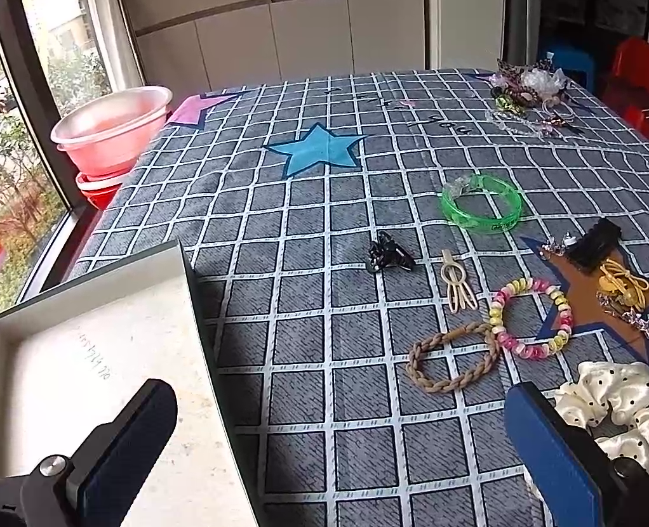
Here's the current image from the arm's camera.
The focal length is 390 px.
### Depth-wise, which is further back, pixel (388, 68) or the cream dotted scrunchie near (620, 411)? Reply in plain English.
From the camera's viewpoint, the farther of pixel (388, 68) and the cream dotted scrunchie near (620, 411) is pixel (388, 68).

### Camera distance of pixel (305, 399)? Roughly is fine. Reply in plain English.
From where the picture was taken, pixel (305, 399) is about 23 cm away.

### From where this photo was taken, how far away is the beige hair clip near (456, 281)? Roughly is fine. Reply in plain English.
The camera sees the beige hair clip near (456, 281) at a depth of 28 cm.

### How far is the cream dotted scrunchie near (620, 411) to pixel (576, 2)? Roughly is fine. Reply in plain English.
The distance of the cream dotted scrunchie near (620, 411) from pixel (576, 2) is about 206 cm.

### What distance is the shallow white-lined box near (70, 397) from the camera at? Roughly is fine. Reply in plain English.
The shallow white-lined box near (70, 397) sits 23 cm from the camera.

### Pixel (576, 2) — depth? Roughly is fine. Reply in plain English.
From the lens, pixel (576, 2) is about 129 cm away.

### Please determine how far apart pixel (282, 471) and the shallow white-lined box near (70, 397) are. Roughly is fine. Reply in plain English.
A straight line from pixel (282, 471) to the shallow white-lined box near (70, 397) would be 17 cm long.

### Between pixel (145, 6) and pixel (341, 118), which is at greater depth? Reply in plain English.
Of pixel (145, 6) and pixel (341, 118), the camera is farther from pixel (145, 6).

